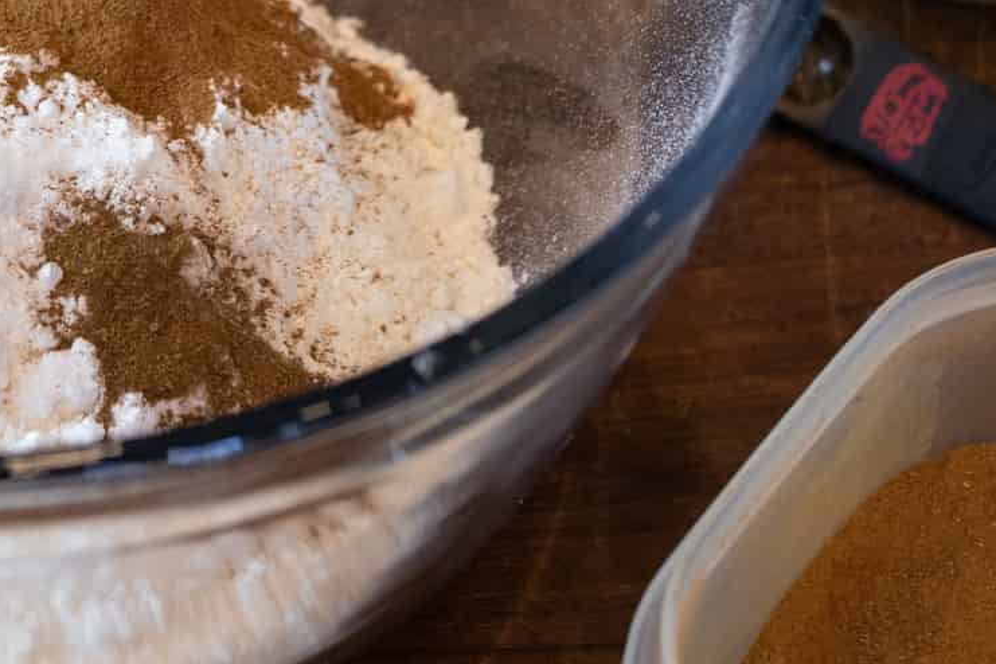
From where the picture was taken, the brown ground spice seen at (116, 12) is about 0.460m away.
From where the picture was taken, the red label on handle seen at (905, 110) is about 0.507m away.
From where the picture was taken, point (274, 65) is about 0.474m away.
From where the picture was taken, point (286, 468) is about 0.367m away.
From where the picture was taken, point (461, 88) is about 0.506m away.
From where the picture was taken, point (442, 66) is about 0.512m away.
